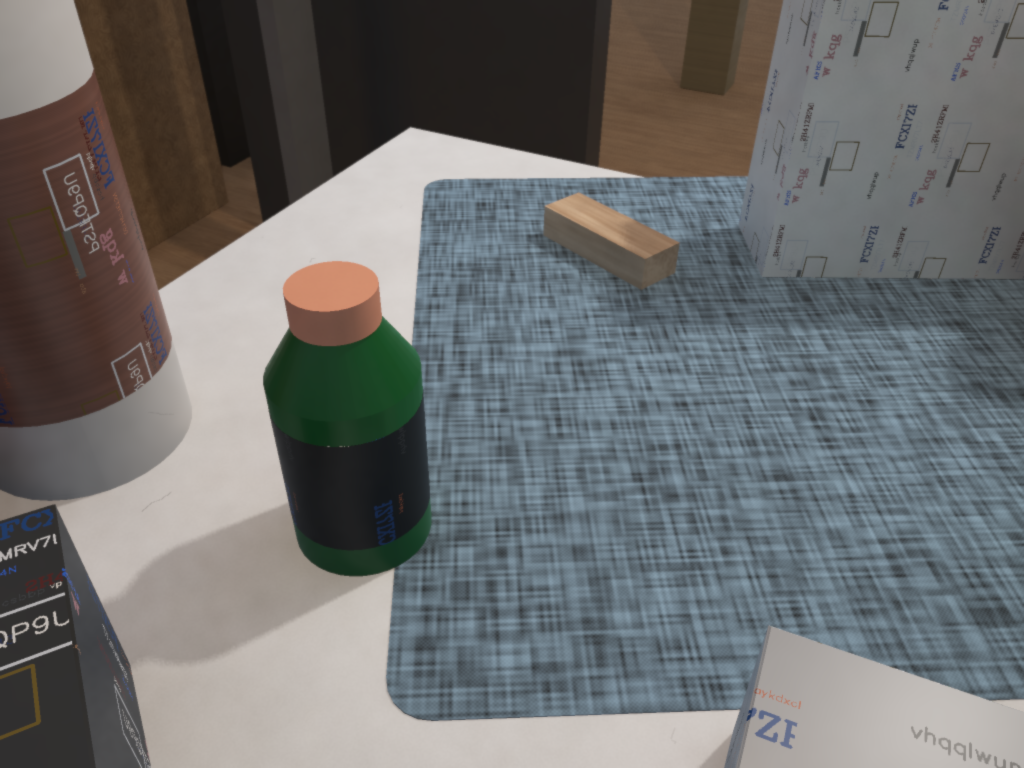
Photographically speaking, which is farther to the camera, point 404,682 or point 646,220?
point 646,220

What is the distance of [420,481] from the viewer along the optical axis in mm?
309

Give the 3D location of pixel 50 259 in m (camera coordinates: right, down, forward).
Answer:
(-0.158, -0.043, 0.289)

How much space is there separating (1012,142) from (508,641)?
1.203 feet

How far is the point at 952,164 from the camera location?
44.5cm

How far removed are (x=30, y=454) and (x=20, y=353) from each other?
0.161ft

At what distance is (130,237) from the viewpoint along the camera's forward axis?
12.57 inches

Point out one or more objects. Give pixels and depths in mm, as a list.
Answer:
- bottle (349,424): 270 mm

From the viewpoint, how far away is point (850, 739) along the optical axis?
0.683ft

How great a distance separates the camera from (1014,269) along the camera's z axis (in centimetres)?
48.5

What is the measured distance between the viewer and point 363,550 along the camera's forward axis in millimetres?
308

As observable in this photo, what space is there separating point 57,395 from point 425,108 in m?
1.413

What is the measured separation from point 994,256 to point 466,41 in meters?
1.213

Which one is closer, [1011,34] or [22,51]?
[22,51]

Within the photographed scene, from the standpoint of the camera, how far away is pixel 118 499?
34.6cm

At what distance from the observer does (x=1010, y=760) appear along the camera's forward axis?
0.205 m

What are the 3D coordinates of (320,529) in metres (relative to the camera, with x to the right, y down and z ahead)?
(-0.069, 0.052, 0.303)

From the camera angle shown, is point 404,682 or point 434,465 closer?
point 404,682
